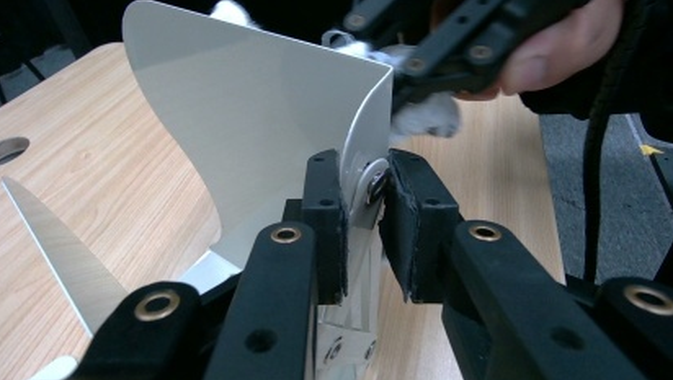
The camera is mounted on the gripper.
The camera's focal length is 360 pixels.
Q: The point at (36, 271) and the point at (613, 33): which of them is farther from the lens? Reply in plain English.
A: The point at (36, 271) is further.
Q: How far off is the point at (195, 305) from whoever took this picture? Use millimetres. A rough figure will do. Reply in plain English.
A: Around 61 millimeters.
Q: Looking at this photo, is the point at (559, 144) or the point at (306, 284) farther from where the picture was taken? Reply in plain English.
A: Probably the point at (559, 144).
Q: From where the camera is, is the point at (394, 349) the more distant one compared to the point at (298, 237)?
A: Yes.
